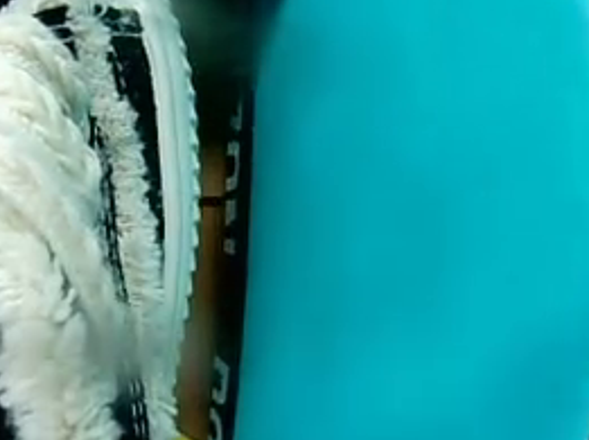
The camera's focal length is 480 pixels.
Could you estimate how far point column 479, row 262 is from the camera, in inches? around 3.3 in
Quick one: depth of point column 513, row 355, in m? around 0.074 m
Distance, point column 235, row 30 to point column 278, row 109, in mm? around 46 mm
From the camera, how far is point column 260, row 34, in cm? around 17.5 cm
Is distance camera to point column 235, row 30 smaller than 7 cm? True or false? false
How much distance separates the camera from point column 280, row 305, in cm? around 15.5 cm
